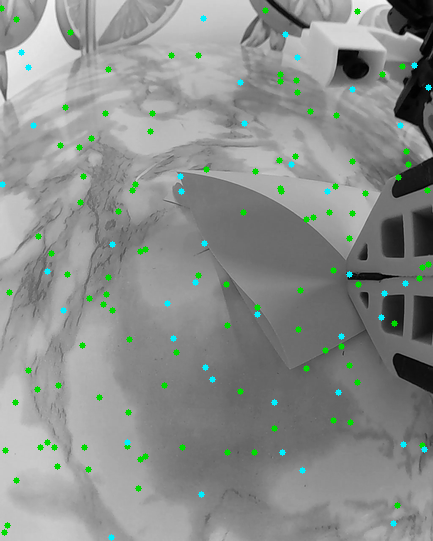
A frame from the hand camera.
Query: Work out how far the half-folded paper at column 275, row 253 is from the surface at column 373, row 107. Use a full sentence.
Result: A string stretched from the half-folded paper at column 275, row 253 to the surface at column 373, row 107 would measure 31.1 cm.
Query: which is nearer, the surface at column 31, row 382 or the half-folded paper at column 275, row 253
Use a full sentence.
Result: When the surface at column 31, row 382 and the half-folded paper at column 275, row 253 are compared by distance to the camera, the closer is the surface at column 31, row 382.
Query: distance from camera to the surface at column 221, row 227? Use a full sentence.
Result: The z-distance from the camera to the surface at column 221, row 227 is 9.2 cm.
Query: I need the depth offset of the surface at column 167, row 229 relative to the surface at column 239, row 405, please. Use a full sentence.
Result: Subtracting the depth of the surface at column 239, row 405 from that of the surface at column 167, row 229 gives 3.3 cm.
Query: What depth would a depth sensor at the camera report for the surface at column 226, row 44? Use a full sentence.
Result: The range from the camera to the surface at column 226, row 44 is 45.6 cm.
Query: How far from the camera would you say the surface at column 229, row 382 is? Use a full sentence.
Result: The camera depth at the surface at column 229, row 382 is 7.1 cm.
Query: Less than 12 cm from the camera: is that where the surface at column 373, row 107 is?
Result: no
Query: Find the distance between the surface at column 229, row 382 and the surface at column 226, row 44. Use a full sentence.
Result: distance from the surface at column 229, row 382 to the surface at column 226, row 44 is roughly 66.3 cm
